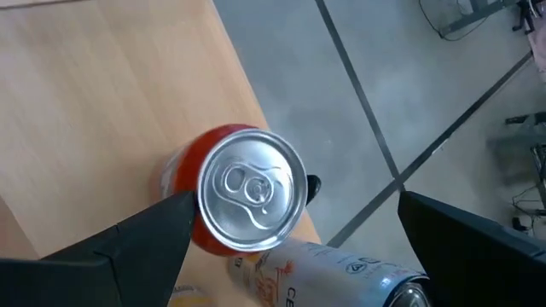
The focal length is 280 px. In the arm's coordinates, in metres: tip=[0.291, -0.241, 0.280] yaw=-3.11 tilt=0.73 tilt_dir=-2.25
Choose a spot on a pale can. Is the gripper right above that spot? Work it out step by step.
Pale can: pixel (302, 274)
Where the gripper would land: (278, 200)
Error right in the picture ≈ 0.030 m
Error up in the picture ≈ -0.041 m
Picture right, in the arm's axes = (cos(yaw), sin(yaw)) = (cos(-3.11), sin(-3.11)) = (-1.000, -0.032)
Picture up, in the arm's axes = (-sin(yaw), cos(yaw)) = (0.032, -1.000)
Move = error right × picture right + error up × picture up = 0.030 × (-1.000, -0.032) + (-0.041) × (0.032, -1.000) = (-0.031, 0.040) m
Goal = tip + move = (0.291, -0.241) + (-0.031, 0.040) = (0.260, -0.201) m
Distance to move = √((-0.031)² + 0.040²) = 0.051 m
Lined up (within 0.02 m)? 0.051 ≥ 0.02, so no
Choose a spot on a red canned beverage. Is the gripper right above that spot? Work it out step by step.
Red canned beverage: pixel (240, 165)
Where the gripper would land: (278, 200)
Error right in the picture ≈ -0.019 m
Error up in the picture ≈ 0.015 m
Picture right, in the arm's axes = (cos(yaw), sin(yaw)) = (cos(-3.11), sin(-3.11)) = (-1.000, -0.032)
Picture up, in the arm's axes = (-sin(yaw), cos(yaw)) = (0.032, -1.000)
Move = error right × picture right + error up × picture up = -0.019 × (-1.000, -0.032) + 0.015 × (0.032, -1.000) = (0.019, -0.014) m
Goal = tip + move = (0.291, -0.241) + (0.019, -0.014) = (0.310, -0.255) m
Distance to move = √(0.019² + (-0.014)²) = 0.024 m
Lined up (within 0.02 m)? 0.024 ≥ 0.02, so no
